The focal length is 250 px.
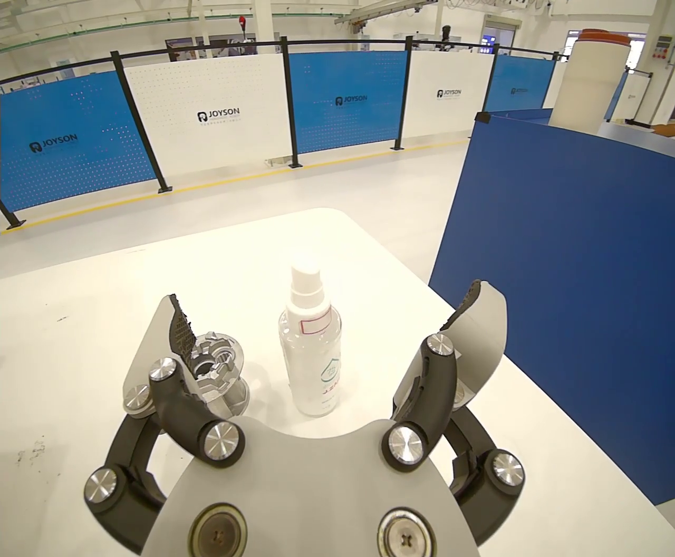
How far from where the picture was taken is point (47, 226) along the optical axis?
2.026 m

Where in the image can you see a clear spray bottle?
(311, 348)

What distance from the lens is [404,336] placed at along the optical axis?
0.826 feet

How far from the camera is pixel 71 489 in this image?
0.159 m

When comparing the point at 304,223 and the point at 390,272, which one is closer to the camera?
the point at 390,272

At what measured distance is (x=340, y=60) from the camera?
2.436 metres

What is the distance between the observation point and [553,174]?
37.2 centimetres

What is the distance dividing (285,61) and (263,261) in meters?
2.713

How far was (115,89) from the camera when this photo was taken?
193.3cm

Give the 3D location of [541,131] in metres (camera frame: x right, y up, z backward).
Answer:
(0.347, 0.221, -0.368)

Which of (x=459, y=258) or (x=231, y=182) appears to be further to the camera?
(x=231, y=182)

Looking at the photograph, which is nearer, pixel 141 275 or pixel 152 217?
pixel 141 275

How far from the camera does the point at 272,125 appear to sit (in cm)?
251.7

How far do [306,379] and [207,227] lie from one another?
1.896 metres

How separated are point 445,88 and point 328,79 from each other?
152.8cm

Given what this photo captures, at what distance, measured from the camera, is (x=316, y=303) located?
0.133m

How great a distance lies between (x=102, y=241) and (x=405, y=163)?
9.366 ft

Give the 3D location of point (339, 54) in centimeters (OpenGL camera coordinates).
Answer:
(16.1, 212.6, -238.8)
